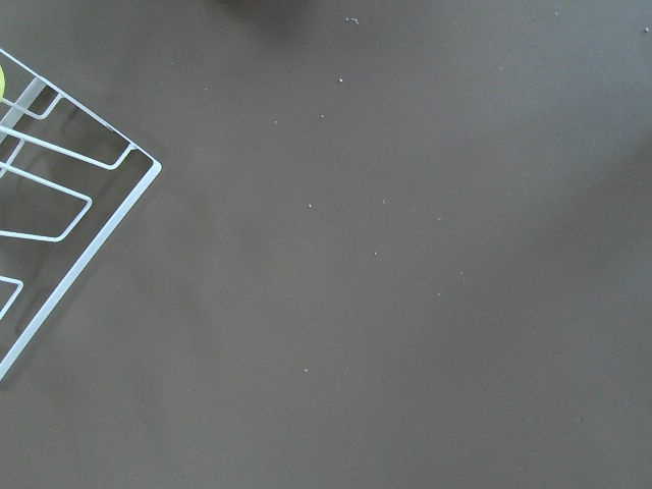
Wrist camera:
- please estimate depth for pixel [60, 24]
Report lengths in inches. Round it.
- Approx. 16 inches.
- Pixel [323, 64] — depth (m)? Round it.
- Approx. 0.40 meters.
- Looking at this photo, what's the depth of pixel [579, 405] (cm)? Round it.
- Approx. 37 centimeters.
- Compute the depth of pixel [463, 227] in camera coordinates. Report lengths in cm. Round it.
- Approx. 38 centimeters.
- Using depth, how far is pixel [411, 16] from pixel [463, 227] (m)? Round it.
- Approx. 0.19 meters.
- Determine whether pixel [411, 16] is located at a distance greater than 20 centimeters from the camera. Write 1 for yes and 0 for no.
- 1
